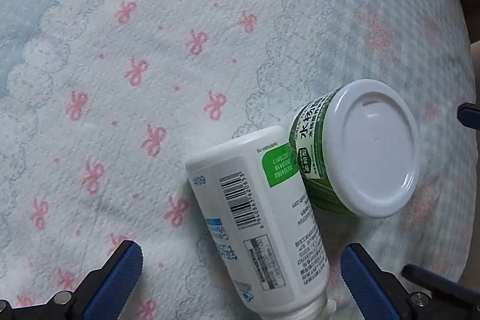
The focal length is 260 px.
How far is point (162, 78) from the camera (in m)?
0.13
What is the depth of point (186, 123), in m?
0.13
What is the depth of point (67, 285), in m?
0.11
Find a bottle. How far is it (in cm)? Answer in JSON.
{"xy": [246, 182], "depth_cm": 9.7}
